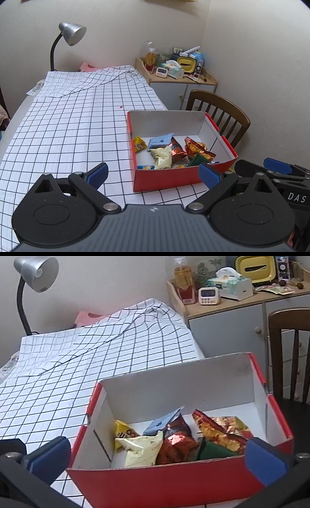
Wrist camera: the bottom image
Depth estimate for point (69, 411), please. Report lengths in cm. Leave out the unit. 63.5
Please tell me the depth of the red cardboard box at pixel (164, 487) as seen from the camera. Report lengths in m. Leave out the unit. 0.317
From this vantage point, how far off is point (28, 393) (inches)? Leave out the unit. 30.6
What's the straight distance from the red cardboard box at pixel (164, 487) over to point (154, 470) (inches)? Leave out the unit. 1.6
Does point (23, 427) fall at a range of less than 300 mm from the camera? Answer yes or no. no
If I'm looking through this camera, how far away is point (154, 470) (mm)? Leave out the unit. 294
